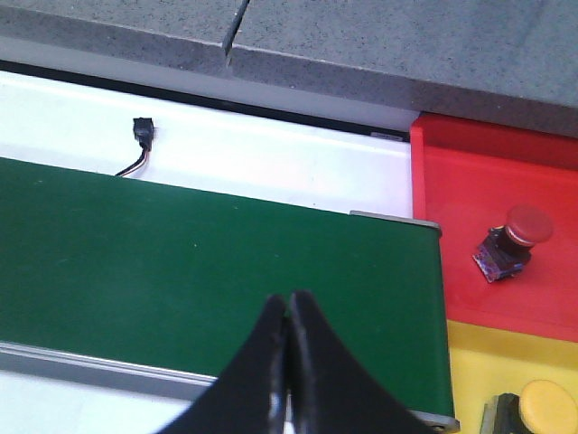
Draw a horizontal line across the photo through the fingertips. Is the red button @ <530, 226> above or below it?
above
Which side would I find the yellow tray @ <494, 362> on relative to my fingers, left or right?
right
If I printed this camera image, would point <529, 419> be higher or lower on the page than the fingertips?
lower
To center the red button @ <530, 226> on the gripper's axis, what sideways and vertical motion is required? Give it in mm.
right by 199 mm, then down by 76 mm
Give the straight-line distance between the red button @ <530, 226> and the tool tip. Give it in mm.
327 mm
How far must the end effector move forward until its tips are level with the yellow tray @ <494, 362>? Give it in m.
0.213 m
